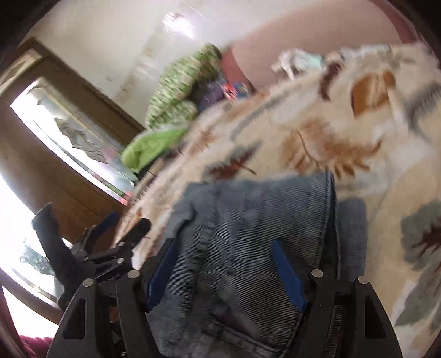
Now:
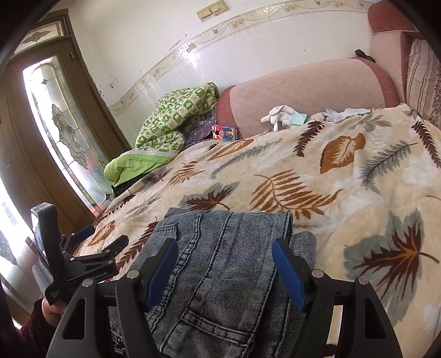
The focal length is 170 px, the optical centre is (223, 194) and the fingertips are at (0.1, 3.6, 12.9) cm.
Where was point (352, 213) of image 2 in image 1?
[405, 169]
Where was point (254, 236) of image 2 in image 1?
[286, 210]
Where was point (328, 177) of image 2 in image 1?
[365, 122]
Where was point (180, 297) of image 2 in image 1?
[201, 300]
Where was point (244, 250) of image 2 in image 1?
[273, 232]
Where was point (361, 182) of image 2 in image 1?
[407, 127]
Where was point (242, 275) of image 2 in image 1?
[273, 268]
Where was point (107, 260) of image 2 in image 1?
[118, 258]
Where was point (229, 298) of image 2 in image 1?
[257, 302]
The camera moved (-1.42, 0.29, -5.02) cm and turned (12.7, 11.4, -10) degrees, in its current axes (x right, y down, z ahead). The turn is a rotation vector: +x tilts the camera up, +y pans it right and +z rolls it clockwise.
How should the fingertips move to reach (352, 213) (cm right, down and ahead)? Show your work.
Match in image 1: (405, 169)
Lens distortion: too large to triangulate
Depth by eye ≈ 15.5 cm
Right of the camera ≈ 15.1 cm
Down from the camera ≈ 2.2 cm
From the fingertips = (right, down, depth) - fingertips = (15.1, 2.2, 15.5) - (0.1, 3.6, 12.9) = (15.0, -1.4, 2.6) cm
Between the fingers? no
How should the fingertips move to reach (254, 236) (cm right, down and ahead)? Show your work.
Match in image 1: (286, 210)
Lens distortion: small
With the camera's turn undone = (286, 210) rotated by (-12.7, -11.4, 10) degrees = (245, 256)
Parallax in y = 256 - 236 = 20 px
Pixels from centre = 256 - 194 = 62 px
Depth = (focal length * move down - pixels from centre * move ahead) / parallax = (170 * 0.29 - 62 * (-5.02)) / 20 = (49.3 - (-311.24)) / 20 = 360.54 / 20 = 18.0 cm
Right of the camera ≈ 3.4 cm
Down from the camera ≈ 4.6 cm
From the fingertips = (right, down, depth) - fingertips = (3.4, 4.6, 18.0) - (0.1, 3.6, 12.9) = (3.3, 1.0, 5.1) cm
Between the fingers? no
